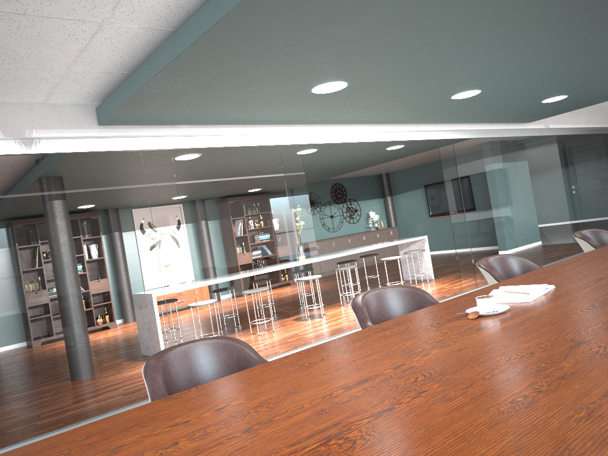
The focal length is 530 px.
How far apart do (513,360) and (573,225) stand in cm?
747

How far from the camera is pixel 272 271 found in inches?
177

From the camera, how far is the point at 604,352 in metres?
1.20

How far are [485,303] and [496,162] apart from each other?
5385 mm

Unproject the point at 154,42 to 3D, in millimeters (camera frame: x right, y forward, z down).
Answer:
(-781, 2754, -971)

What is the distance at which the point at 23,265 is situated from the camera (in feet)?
11.0

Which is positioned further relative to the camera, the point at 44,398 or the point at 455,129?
the point at 455,129

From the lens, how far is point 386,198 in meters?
13.7

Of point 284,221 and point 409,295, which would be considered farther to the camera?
point 284,221

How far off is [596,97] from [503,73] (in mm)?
2605

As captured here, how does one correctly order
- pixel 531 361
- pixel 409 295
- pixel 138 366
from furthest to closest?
pixel 138 366 → pixel 409 295 → pixel 531 361

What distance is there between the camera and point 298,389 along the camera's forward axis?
131 cm

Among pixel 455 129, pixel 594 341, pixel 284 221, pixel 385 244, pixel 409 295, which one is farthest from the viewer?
pixel 385 244

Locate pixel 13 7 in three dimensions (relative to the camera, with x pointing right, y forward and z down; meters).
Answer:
(-1.19, 2.16, -0.91)

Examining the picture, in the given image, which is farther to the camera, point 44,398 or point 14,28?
point 44,398

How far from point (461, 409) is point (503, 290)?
1144 millimetres

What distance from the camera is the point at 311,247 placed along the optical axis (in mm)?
4785

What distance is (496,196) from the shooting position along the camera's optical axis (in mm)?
6662

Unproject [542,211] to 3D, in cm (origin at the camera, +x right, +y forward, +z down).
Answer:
(332, 732, -23)

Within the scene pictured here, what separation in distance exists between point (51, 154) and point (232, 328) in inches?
72.3

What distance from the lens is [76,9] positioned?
2270 millimetres

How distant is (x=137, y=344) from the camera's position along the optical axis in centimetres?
373

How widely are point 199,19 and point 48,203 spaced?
181 centimetres
